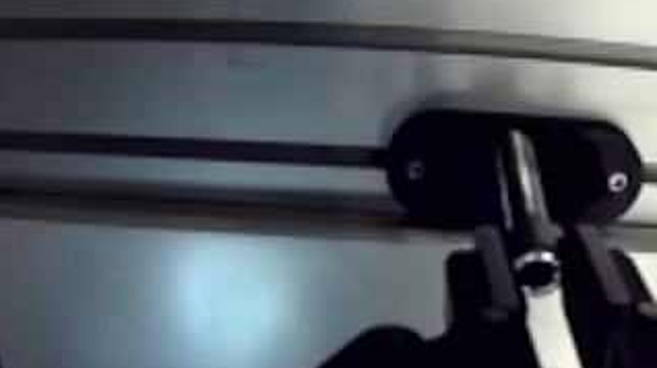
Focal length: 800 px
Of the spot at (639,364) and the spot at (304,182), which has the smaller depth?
The spot at (639,364)

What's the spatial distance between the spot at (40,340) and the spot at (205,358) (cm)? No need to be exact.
8cm

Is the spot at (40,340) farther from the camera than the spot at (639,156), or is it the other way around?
The spot at (40,340)

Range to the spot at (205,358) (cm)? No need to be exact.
36cm

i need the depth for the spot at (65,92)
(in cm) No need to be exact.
32cm

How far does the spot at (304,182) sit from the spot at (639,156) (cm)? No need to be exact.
14cm

